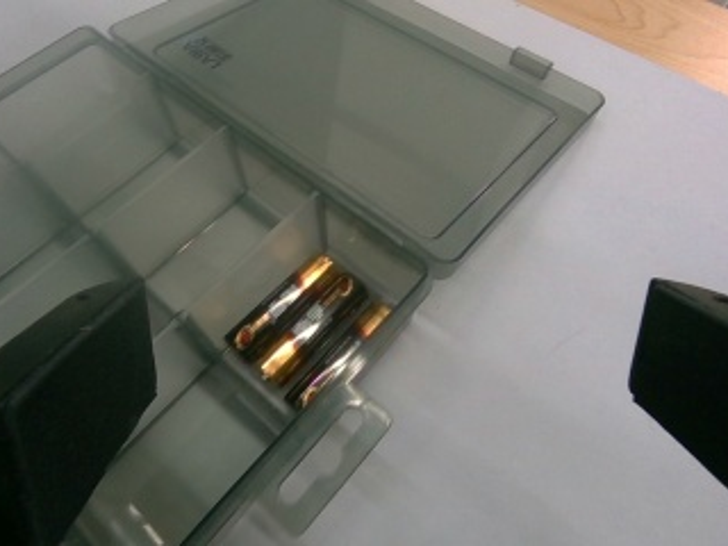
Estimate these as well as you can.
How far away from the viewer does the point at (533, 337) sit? 7.6 inches
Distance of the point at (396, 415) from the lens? 7.1 inches
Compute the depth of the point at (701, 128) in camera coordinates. 9.5 inches
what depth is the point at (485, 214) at 8.6 inches
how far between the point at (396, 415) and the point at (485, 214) 3.7 inches
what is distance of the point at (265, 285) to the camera 7.2 inches
